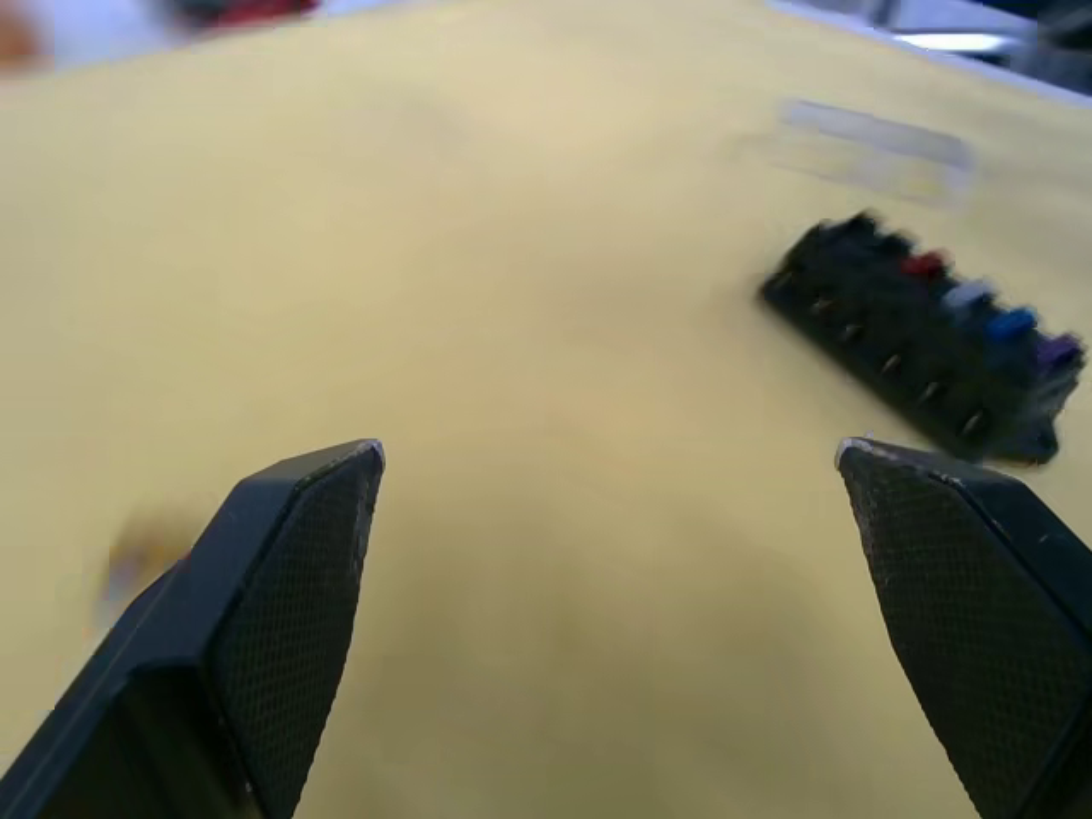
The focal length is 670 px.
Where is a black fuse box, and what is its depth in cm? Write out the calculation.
Location: (961, 362)
Edge pixels: (786, 256), (1054, 420)
Span in the image = √((1054 - 786)² + (420 - 256)²) = 314 px
True span ≈ 9.5 cm
Distance = focal length · true span / span in the image = 670 · 9.5 / 314 = 20.3 cm
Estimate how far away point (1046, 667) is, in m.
0.060
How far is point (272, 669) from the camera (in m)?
0.065
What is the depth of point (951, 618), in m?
0.074
